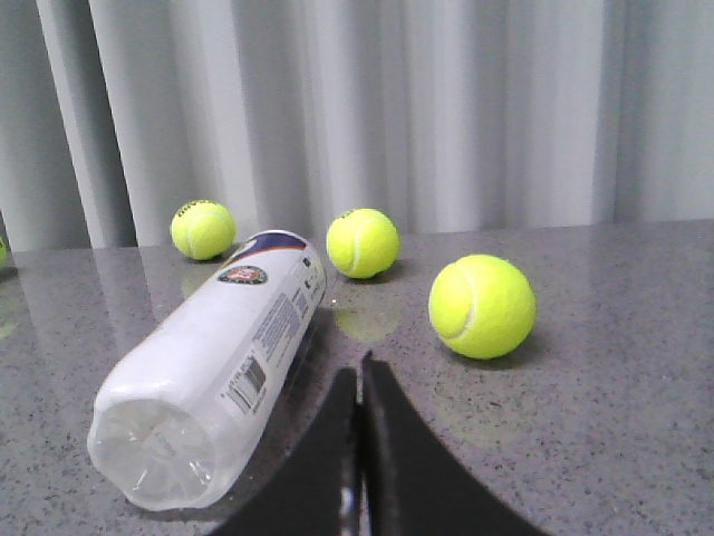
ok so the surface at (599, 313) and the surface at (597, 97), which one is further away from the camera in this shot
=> The surface at (597, 97).
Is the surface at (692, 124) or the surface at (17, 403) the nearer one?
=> The surface at (17, 403).
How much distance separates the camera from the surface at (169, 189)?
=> Around 70.0 centimeters.
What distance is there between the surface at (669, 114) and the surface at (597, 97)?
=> Around 9.1 centimeters.
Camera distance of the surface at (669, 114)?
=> Around 61.9 centimeters.
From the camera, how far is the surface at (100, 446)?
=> Around 23.9 centimeters.
